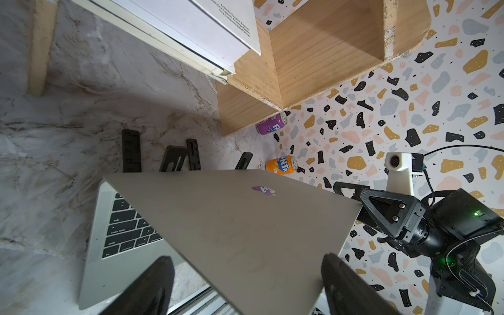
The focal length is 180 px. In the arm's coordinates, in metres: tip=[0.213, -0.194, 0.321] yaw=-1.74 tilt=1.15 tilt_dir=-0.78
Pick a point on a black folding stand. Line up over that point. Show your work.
Black folding stand: pixel (130, 149)
Where the gripper would land: (220, 260)
Gap right in the picture ~ 0.013 m (measured parallel to the ground, though from here the point appears left of the landing spot)
Gap up in the picture ~ 0.161 m
Picture right, in the arm's axes = (cos(yaw), sin(yaw)) = (cos(-1.74), sin(-1.74)) = (-0.168, -0.986)
Picture up, in the arm's axes = (-sin(yaw), cos(yaw)) = (0.986, -0.168)
Move = gap right * picture right + gap up * picture up = 0.013 * (-0.168, -0.986) + 0.161 * (0.986, -0.168) = (0.157, -0.040) m
New position = tip + move = (0.213, -0.194) + (0.157, -0.040) = (0.370, -0.234) m
Length of the move = sqrt(0.157**2 + (-0.040)**2) = 0.162 m
Lined up before moving (within 0.02 m)? 0.162 >= 0.02, so no
